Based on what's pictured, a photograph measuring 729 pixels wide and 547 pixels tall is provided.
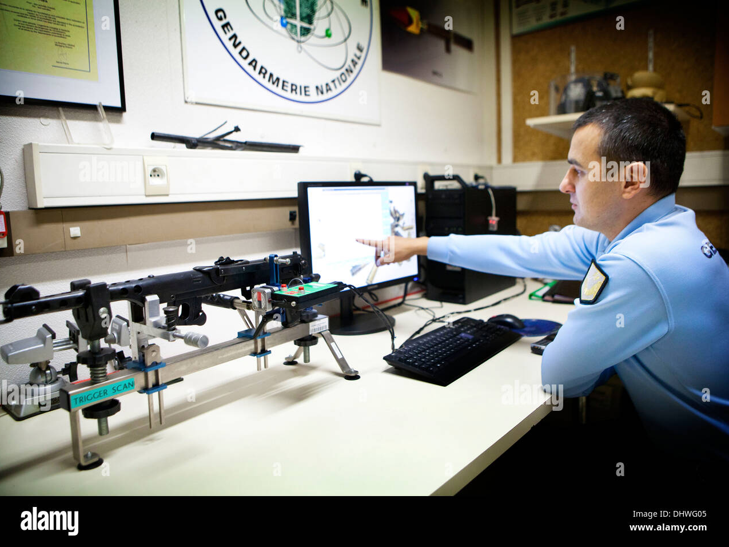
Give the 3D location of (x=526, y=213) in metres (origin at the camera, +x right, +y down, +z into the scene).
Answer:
(0.87, -0.32, 2.58)

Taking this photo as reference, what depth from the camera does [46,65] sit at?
40.0 inches

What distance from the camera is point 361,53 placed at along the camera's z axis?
1786mm

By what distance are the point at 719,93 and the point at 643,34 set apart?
2.01 feet

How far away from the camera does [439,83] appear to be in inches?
87.9

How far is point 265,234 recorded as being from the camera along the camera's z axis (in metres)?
1.45

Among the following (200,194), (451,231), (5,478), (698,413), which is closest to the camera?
(5,478)

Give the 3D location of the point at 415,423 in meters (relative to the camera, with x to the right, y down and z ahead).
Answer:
(0.09, 0.28, 0.88)

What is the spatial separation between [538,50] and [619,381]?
1.68m

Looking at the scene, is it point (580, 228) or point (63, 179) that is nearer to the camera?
point (63, 179)

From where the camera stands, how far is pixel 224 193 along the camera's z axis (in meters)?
1.28

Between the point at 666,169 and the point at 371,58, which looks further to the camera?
the point at 371,58

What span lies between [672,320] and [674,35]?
5.97ft

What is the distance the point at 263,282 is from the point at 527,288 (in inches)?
56.2

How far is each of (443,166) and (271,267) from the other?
1348 mm

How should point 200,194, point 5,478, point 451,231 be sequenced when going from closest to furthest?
point 5,478, point 200,194, point 451,231

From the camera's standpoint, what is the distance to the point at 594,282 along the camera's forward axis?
0.97 m

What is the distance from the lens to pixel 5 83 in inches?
38.0

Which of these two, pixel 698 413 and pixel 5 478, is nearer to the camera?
pixel 5 478

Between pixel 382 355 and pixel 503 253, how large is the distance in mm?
521

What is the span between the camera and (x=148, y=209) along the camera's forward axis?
46.1 inches

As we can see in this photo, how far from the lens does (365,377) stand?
111 centimetres

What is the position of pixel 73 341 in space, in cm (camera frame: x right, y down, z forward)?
(-49, 11, 81)
